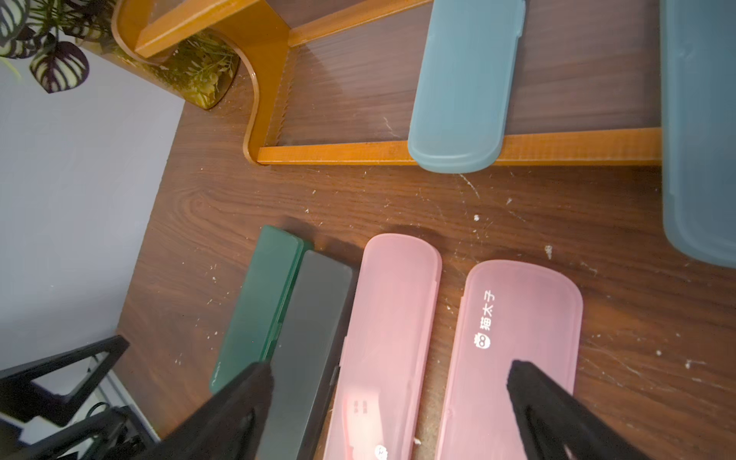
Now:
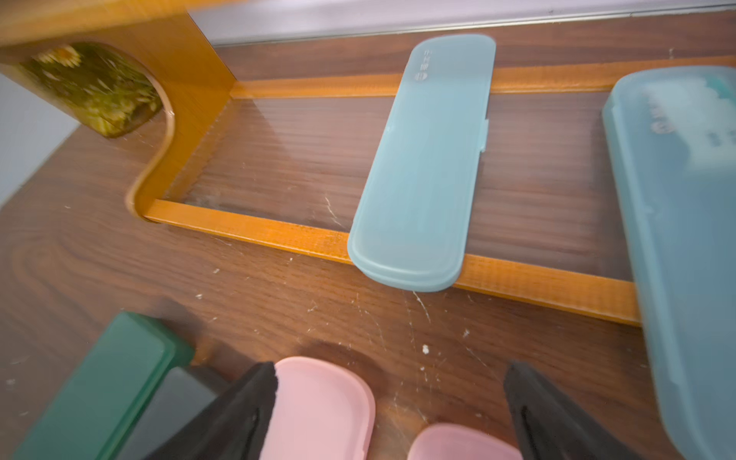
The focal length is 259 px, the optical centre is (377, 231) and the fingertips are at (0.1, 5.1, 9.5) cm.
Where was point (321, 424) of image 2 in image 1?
[405, 270]
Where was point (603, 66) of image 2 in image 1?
out of view
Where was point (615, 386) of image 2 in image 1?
[637, 220]
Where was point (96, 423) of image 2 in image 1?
[272, 286]
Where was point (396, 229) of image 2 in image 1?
[444, 126]
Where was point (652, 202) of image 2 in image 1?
[686, 44]
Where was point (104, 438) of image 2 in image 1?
[279, 293]
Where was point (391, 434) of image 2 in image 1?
[454, 274]
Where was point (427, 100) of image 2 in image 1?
out of view
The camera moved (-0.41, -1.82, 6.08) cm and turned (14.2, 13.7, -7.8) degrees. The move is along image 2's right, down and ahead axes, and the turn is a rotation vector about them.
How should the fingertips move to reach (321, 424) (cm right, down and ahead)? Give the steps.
In image 1: (405, 270)
Lens distortion: small, but non-square pixels can throw off triangulation
Depth ≈ 14.5 cm
Right of the camera ≈ -3.2 cm
Down from the camera ≈ 10.1 cm
From the fingertips = (right, down, depth) - fingertips = (-3.2, 10.1, 14.5) - (0.1, 5.1, 9.5) = (-3.3, 5.0, 5.0) cm
Is that point where the fingertips would close? no
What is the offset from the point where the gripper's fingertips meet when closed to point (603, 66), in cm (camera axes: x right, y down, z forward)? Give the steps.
In image 1: out of view, so can't triangulate
Depth ≈ 20.3 cm
Right of the camera ≈ 17.7 cm
Down from the camera ≈ -12.1 cm
From the fingertips = (right, down, depth) - fingertips = (17.7, -12.1, 20.3) - (0.1, 5.1, 9.5) = (17.6, -17.2, 10.8) cm
Is that point where the fingertips would close? no
